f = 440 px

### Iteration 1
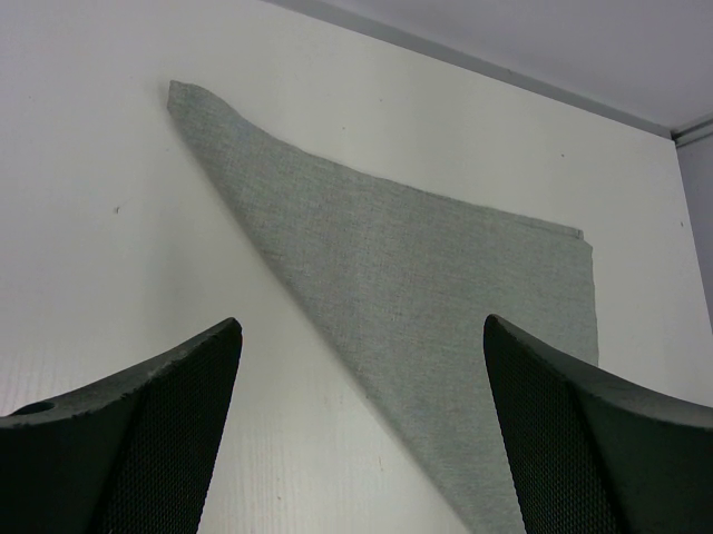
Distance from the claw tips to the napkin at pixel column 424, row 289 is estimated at 25.9 cm.

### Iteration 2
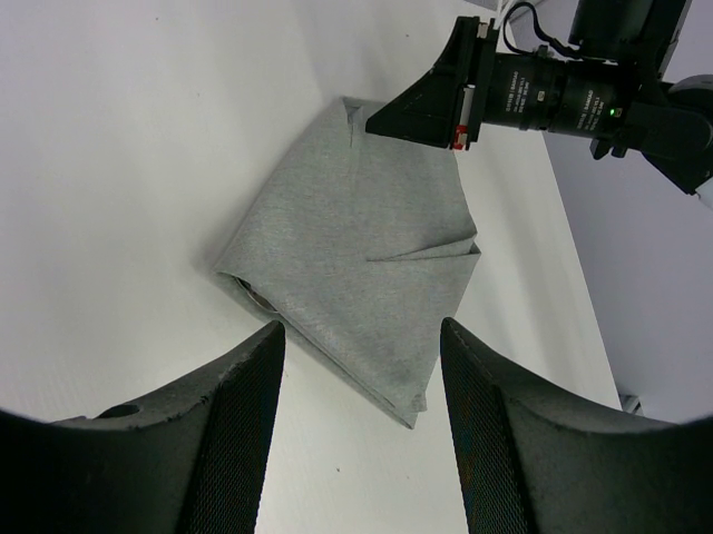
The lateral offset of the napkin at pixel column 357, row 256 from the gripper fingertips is 0.3 cm left.

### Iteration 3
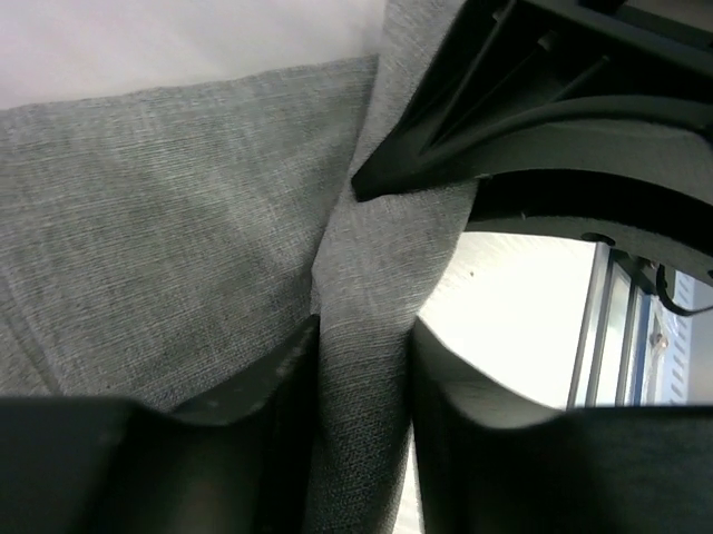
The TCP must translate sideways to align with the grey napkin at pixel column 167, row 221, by 5.8 cm left.
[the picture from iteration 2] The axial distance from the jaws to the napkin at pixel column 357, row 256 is 19.3 cm.
